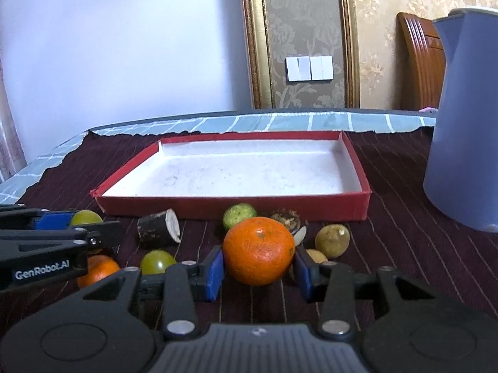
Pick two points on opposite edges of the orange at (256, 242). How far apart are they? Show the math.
Physical size ≈ 3.7 cm
Endpoints: (252, 217), (265, 284)
Size in the image = √((265 - 252)² + (284 - 217)²) = 68 px
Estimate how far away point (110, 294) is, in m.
0.073
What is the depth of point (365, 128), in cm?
51.3
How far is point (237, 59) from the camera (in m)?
0.939
